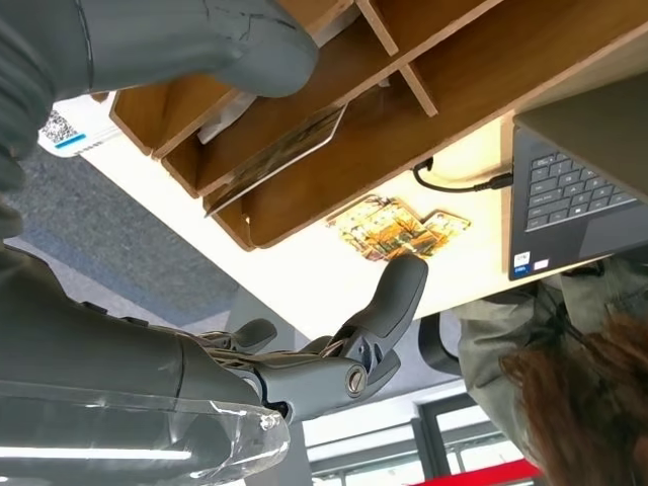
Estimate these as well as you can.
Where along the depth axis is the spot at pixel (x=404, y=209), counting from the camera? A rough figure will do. 16 in
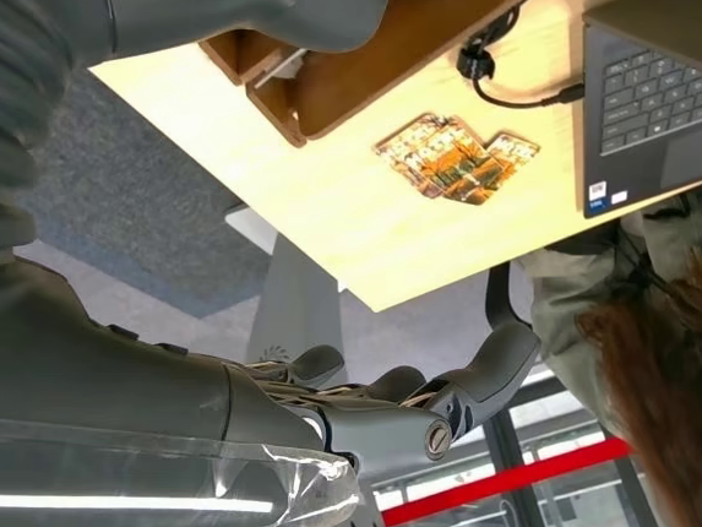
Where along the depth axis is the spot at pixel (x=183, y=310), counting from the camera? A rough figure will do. 84 in
